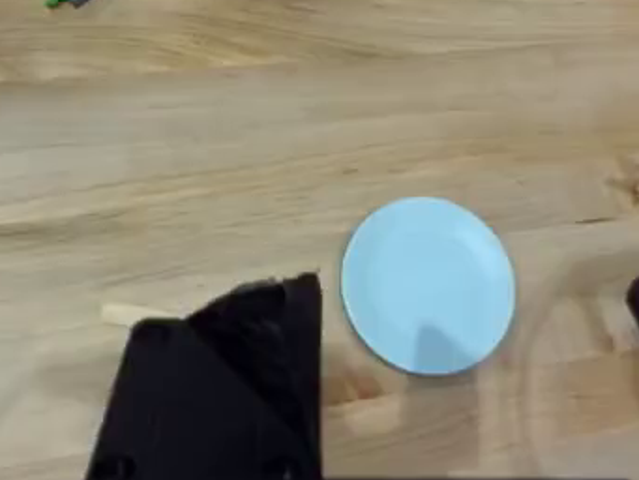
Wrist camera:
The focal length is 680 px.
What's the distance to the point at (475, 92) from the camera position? 488 mm
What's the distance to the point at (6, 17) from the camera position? 440 mm
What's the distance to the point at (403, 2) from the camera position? 497 mm
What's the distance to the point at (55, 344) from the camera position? 394 mm
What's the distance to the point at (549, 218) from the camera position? 472 mm
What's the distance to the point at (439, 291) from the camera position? 439 mm
